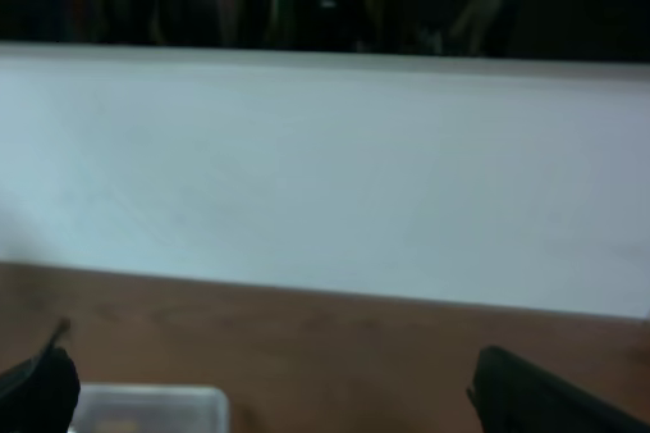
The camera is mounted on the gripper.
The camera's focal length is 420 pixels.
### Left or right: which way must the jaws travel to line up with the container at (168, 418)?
left

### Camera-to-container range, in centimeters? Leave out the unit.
42.6

